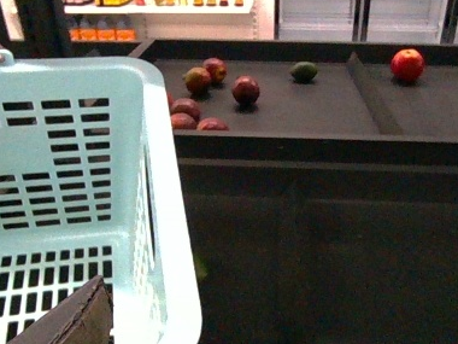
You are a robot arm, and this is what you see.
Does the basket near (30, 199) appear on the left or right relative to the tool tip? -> left
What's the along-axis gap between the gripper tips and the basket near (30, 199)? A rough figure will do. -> 0.30m
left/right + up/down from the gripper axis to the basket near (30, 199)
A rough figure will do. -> left by 0.22m and down by 0.17m
